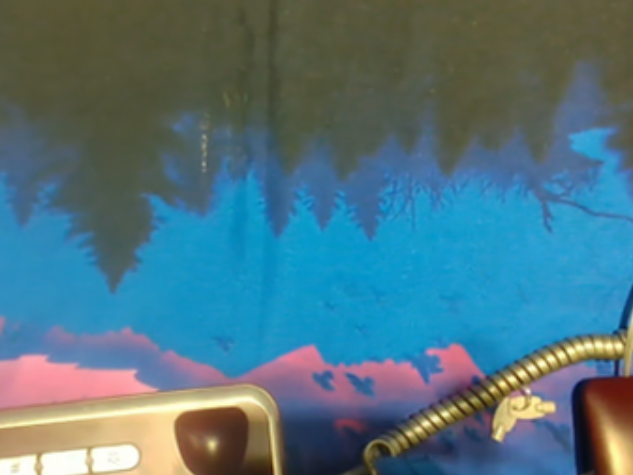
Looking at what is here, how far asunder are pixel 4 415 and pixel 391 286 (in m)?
0.203

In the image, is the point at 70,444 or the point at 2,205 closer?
the point at 70,444

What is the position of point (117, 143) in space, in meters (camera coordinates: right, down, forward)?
(-0.101, -0.048, 0.428)

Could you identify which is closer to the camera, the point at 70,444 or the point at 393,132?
the point at 70,444

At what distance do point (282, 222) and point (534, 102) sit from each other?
0.473ft

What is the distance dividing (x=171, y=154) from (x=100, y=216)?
4.8 centimetres

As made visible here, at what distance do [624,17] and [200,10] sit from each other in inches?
8.61

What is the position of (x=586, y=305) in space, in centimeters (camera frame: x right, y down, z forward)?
(14.1, 3.6, 45.2)

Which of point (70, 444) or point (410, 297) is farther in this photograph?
point (410, 297)

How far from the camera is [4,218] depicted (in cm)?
42.2

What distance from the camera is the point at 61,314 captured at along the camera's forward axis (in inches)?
16.67

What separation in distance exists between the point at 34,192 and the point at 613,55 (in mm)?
305

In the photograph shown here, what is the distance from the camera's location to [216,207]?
1.420 feet

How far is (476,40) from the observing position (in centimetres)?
44.9

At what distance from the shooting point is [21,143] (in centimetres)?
42.4

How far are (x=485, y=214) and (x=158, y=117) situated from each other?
0.176 meters

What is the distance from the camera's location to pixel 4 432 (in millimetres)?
392

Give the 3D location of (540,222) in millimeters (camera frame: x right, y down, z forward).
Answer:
(116, -7, 451)

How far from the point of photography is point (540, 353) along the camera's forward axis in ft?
1.443

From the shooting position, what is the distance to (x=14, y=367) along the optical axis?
16.54 inches

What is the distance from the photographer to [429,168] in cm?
44.5
